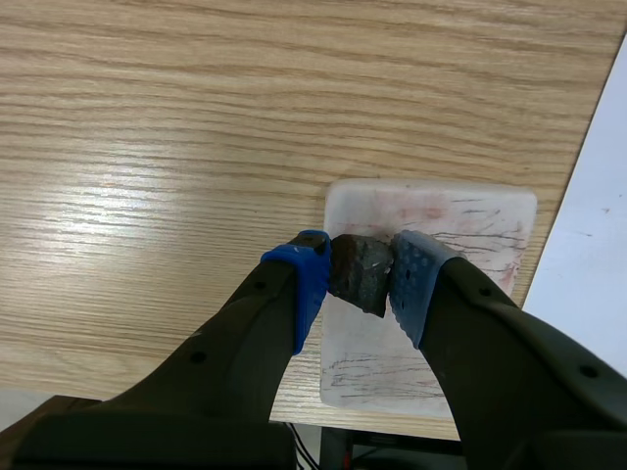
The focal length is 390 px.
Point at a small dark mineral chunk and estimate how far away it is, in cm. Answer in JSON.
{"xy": [358, 274], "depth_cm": 13.9}
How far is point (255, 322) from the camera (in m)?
0.091
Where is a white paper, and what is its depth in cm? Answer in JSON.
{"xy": [598, 215], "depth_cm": 12.2}
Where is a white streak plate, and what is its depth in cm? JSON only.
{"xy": [470, 220], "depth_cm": 11.5}
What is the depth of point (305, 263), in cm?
11.9
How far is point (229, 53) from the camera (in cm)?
10.8
